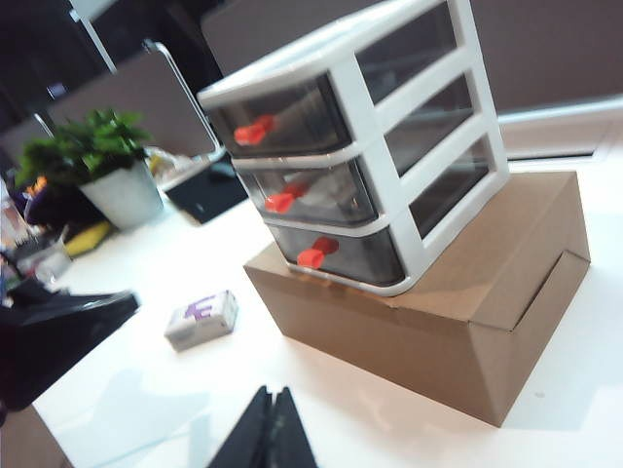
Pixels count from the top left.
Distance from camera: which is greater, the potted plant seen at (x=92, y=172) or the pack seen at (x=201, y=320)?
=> potted plant
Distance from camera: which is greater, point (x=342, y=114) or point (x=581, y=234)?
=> point (x=581, y=234)
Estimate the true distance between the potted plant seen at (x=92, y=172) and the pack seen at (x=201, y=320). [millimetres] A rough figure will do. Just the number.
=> 590
